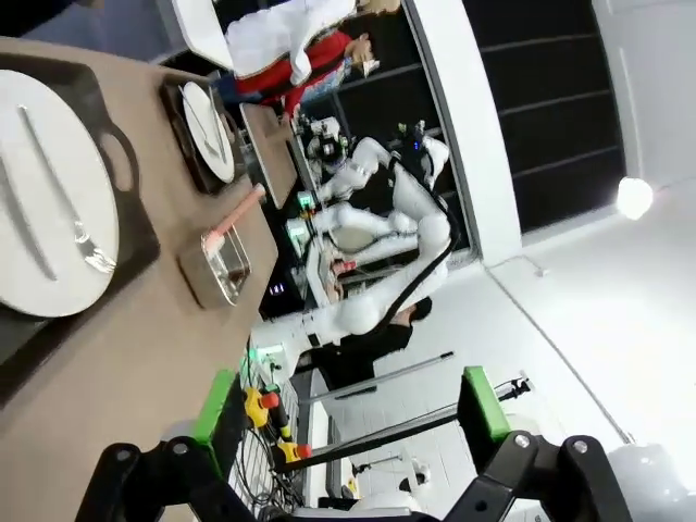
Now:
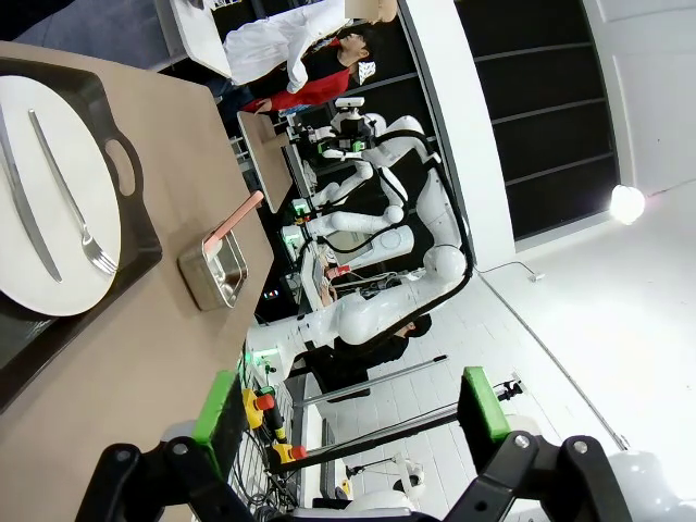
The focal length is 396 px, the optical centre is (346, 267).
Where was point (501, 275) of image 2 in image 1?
[508, 270]
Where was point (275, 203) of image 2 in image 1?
[280, 198]
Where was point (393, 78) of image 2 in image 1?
[397, 69]
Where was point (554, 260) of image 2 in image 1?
[560, 253]
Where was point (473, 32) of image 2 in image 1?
[479, 22]
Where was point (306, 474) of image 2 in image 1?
[311, 473]
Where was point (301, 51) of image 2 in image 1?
[304, 42]
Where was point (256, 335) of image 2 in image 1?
[260, 332]
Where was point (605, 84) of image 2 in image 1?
[611, 75]
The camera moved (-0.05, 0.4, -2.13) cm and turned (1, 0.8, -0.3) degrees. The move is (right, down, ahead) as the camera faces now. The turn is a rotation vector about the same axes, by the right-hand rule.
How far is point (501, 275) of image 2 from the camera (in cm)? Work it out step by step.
In image 1: (508, 270)
Lens distortion: too large to triangulate
Depth ≈ 476.1 cm
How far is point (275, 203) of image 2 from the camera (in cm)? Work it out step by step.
In image 1: (280, 198)
Lens distortion: small
Corrected for the turn = (280, 198) rotated by (-1, -0.8, 0.3) degrees = (275, 205)
Disparity in y = 205 − 203 = 2 px, too small to triangulate
Depth ≈ 219.8 cm
